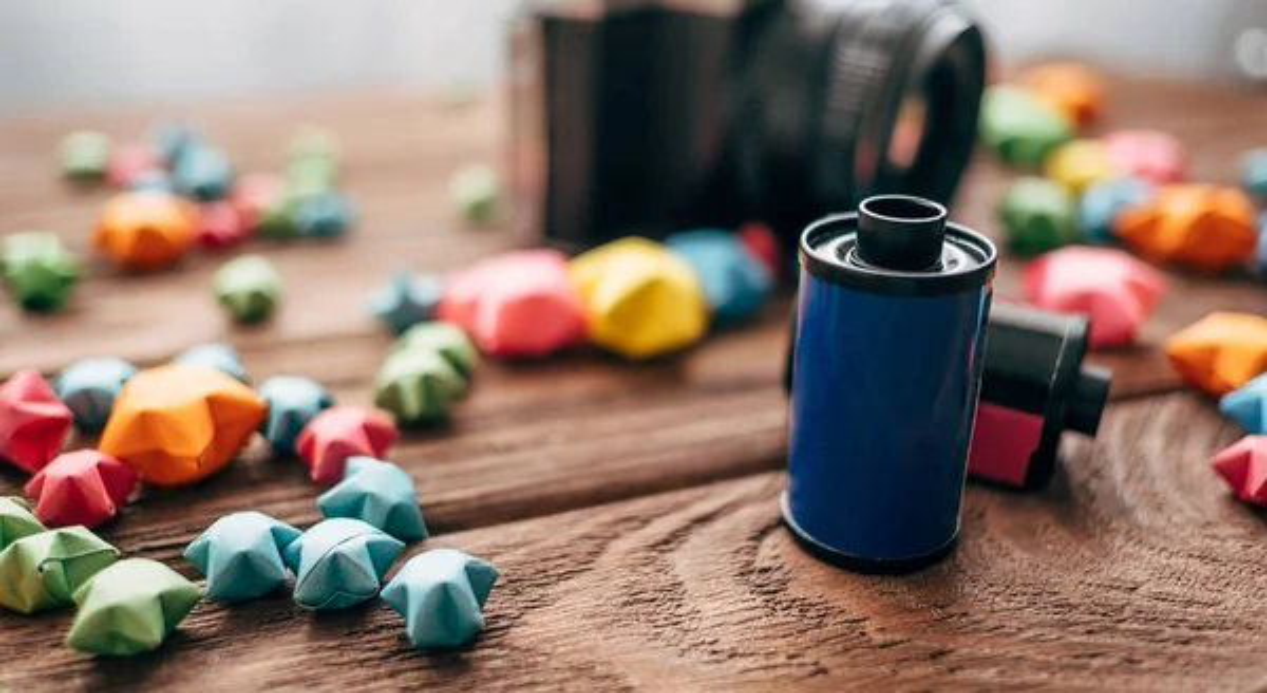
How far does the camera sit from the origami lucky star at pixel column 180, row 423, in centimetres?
26.1
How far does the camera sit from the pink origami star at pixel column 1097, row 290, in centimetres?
31.2
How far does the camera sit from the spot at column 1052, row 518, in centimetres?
26.2
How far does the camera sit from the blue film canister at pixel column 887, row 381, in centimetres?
23.7
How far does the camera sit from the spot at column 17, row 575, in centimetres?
23.6
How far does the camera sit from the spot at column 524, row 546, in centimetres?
25.4
